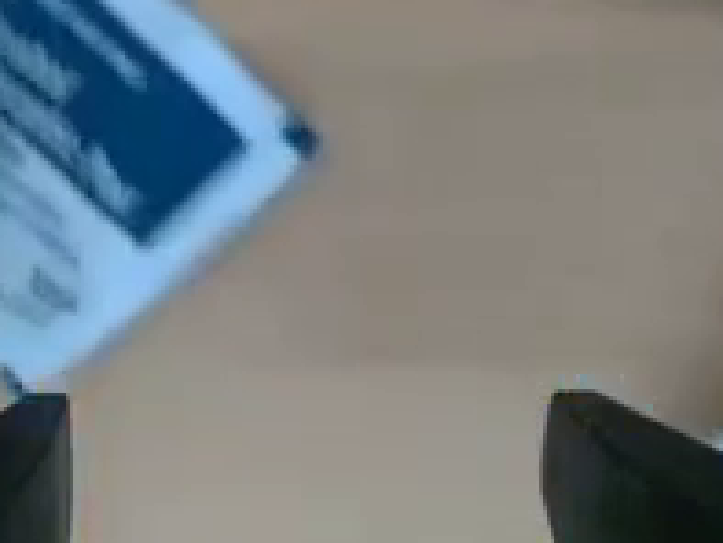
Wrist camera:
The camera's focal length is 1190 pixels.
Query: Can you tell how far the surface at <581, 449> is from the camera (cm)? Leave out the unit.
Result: 10.1
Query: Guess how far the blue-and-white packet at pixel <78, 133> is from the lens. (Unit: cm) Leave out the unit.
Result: 12.9
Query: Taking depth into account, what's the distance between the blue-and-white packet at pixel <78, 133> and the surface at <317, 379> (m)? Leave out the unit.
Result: 0.043
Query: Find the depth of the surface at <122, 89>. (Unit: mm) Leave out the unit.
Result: 128
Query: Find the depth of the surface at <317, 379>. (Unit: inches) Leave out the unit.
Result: 5.8
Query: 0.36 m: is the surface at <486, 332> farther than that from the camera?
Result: no
